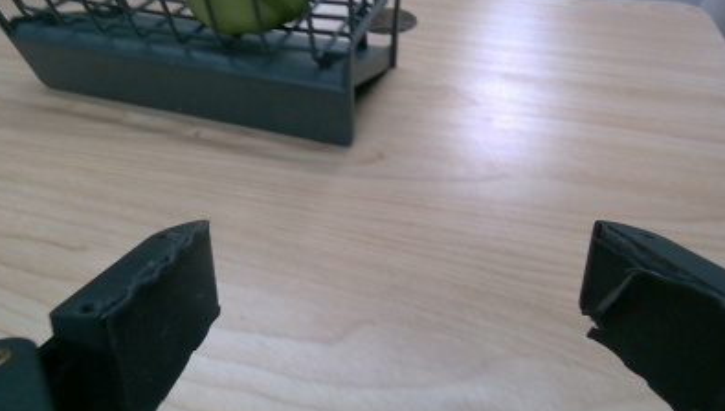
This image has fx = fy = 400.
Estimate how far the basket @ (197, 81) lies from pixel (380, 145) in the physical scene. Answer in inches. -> Approximately 4.4 in.
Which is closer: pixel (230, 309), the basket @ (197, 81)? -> Pixel (230, 309).
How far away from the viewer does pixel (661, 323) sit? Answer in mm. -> Approximately 67 mm.
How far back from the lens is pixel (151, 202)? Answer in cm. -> Approximately 20.4 cm.
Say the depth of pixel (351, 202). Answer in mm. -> Approximately 199 mm.
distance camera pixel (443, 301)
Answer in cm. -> Approximately 16.2 cm.
